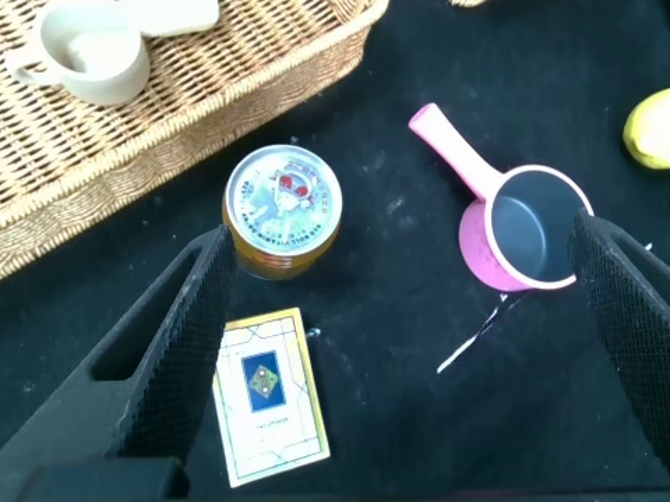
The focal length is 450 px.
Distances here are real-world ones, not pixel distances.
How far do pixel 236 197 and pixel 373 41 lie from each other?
205 mm

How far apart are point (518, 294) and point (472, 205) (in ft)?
0.262

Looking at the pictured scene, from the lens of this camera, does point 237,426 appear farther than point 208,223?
No

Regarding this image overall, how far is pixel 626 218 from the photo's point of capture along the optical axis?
0.378 m

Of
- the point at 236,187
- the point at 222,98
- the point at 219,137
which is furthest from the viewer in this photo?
the point at 219,137

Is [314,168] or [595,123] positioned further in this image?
[595,123]

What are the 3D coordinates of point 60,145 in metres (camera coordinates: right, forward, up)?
(-0.174, 0.298, 0.067)

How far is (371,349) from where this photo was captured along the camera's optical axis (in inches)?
12.39

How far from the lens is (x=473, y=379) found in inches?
12.77

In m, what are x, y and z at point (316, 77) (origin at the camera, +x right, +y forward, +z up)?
(-0.013, 0.313, 0.120)

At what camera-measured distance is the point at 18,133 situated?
295 millimetres

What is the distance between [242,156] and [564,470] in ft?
1.085

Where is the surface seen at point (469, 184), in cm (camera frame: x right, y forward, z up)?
(9.0, 29.6, 4.4)

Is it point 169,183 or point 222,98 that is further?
point 169,183

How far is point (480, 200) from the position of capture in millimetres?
305

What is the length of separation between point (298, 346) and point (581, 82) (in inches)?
13.43

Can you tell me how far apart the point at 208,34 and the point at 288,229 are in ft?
0.603

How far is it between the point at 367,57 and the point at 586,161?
210 millimetres

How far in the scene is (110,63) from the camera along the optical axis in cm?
29.5

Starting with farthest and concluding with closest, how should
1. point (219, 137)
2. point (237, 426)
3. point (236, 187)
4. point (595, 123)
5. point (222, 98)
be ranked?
point (595, 123)
point (219, 137)
point (237, 426)
point (222, 98)
point (236, 187)

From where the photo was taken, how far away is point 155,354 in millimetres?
78

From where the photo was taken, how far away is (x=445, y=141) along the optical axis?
289 mm

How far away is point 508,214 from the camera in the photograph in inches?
13.74
